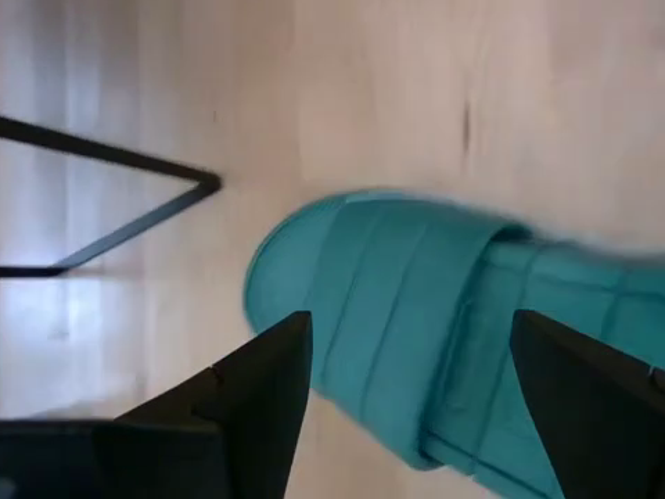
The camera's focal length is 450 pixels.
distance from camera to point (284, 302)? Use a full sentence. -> The depth of point (284, 302) is 23.7 centimetres.
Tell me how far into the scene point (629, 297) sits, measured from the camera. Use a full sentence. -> The distance from the camera to point (629, 297) comes out to 13.5 centimetres.
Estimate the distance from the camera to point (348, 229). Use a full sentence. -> Along the camera's viewing axis, point (348, 229) is 19.7 centimetres out.
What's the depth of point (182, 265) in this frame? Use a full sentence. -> The distance from the camera to point (182, 265) is 31.5 centimetres.
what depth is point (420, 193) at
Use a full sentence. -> By my estimate, point (420, 193) is 23.5 centimetres from the camera.
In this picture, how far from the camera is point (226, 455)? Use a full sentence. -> The photo places point (226, 455) at a depth of 7.0 centimetres.
